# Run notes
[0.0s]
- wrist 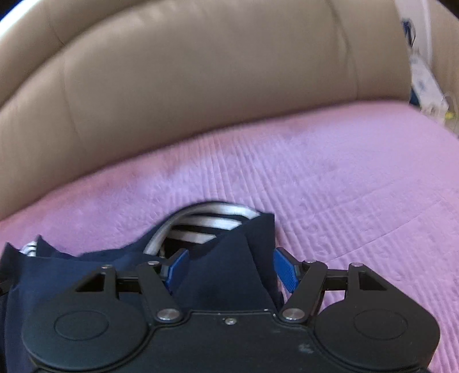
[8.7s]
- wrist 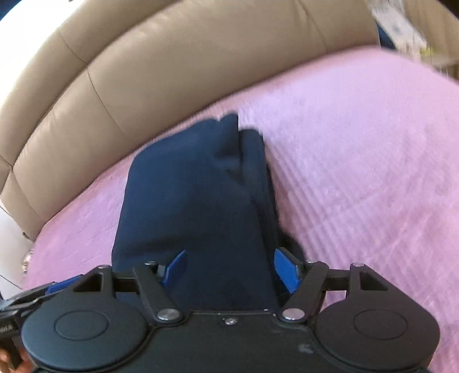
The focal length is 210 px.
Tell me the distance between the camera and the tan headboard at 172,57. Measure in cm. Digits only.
52.0

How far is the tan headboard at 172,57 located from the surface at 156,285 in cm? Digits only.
66.1

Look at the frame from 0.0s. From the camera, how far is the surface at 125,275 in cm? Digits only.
8.5

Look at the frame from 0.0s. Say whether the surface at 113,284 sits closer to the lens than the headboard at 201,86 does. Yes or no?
Yes

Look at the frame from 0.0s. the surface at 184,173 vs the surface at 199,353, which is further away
surface at 184,173

